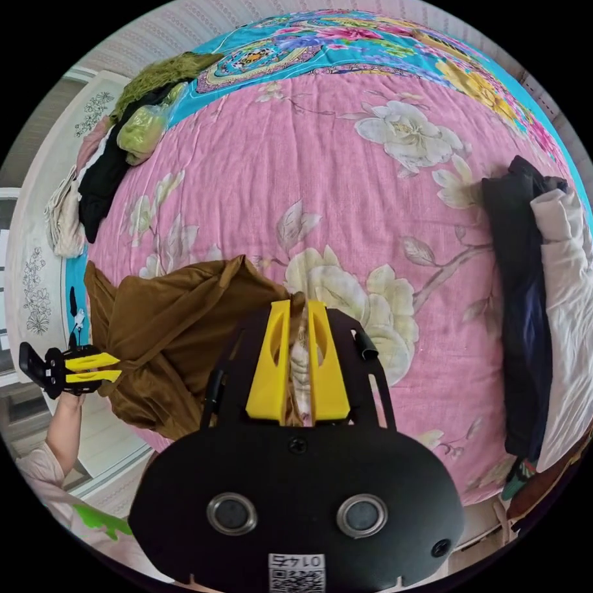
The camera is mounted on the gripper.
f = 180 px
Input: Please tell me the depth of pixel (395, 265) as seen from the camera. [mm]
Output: 169
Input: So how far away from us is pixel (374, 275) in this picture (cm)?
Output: 17.6
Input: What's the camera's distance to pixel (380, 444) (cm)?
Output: 4.1
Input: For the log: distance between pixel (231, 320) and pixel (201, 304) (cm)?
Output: 4.7
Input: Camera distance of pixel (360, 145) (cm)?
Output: 16.2
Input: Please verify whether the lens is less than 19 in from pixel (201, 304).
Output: yes
